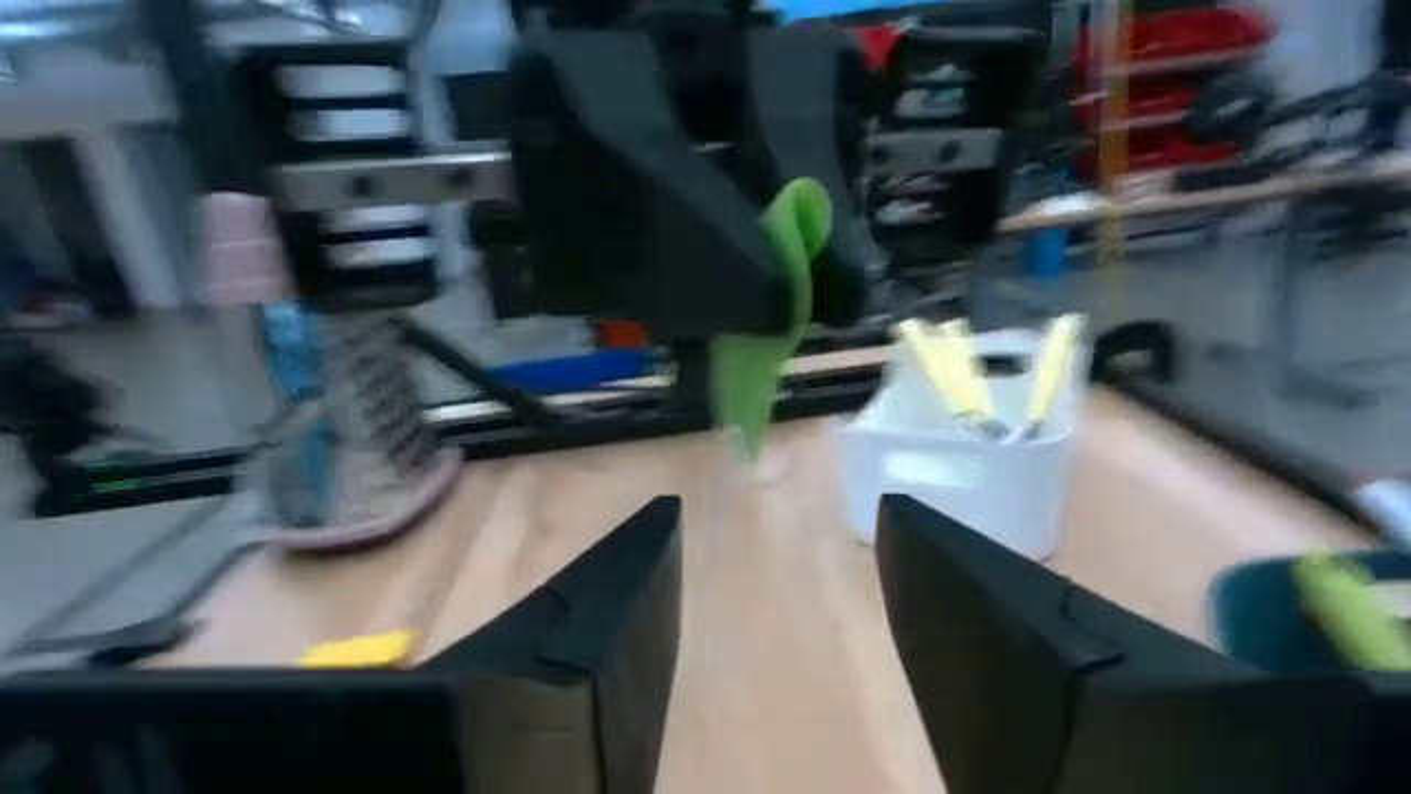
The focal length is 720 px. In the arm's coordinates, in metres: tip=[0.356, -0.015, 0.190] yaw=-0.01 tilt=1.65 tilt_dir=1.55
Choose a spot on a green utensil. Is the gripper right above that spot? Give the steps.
Green utensil: pixel (750, 382)
Spot straight below the gripper: (778, 521)
Error right in the image: about -0.001 m
Error up in the image: about 0.019 m
Image right, in the arm's axes = (cos(yaw), sin(yaw)) = (cos(-0.01), sin(-0.01)) = (1.000, -0.010)
Image up, in the arm's axes = (-sin(yaw), cos(yaw)) = (0.010, 1.000)
Move = error right * image right + error up * image up = -0.001 * (1.000, -0.010) + 0.019 * (0.010, 1.000) = (-0.001, 0.019) m
New position = tip + move = (0.356, -0.015) + (-0.001, 0.019) = (0.355, 0.004) m
Distance to move = sqrt((-0.001)^2 + 0.019^2) = 0.019 m
Lined up (within 0.02 m)? 0.019 < 0.02, so yes
